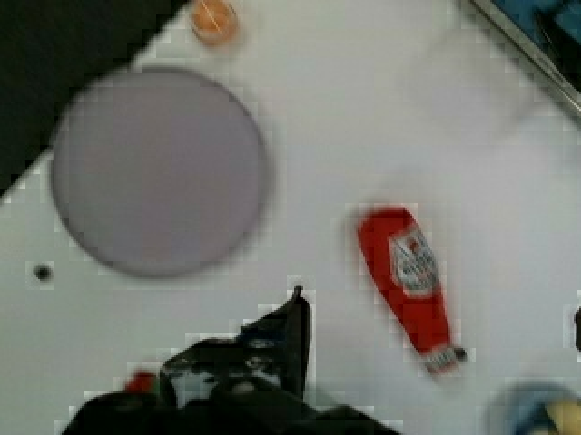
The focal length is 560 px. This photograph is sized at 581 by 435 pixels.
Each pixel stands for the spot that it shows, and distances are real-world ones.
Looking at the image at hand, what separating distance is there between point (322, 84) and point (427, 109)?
0.12 meters

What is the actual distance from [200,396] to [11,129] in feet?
4.71

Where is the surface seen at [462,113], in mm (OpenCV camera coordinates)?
(191, -117, 612)

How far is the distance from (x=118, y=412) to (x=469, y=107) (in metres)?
0.58

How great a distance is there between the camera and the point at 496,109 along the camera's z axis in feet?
2.01

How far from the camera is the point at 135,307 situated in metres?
0.63

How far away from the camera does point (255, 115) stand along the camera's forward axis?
61.7 centimetres

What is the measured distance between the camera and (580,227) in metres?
0.61

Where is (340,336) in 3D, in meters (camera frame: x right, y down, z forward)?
(0.056, 0.134, 0.625)

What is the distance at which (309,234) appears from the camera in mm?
620

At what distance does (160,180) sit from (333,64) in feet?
0.74

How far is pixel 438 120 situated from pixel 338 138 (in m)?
0.11

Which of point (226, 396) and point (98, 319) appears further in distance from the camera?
point (98, 319)

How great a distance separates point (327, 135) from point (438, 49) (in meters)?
0.15

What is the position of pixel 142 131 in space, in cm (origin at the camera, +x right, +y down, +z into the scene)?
(-15.4, -9.0, 59.8)

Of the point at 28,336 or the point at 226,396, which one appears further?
the point at 28,336

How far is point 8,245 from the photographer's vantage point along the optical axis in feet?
2.08

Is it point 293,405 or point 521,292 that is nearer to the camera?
point 293,405

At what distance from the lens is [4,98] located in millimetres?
1370

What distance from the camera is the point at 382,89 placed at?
2.018 feet

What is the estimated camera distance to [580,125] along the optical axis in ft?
2.00
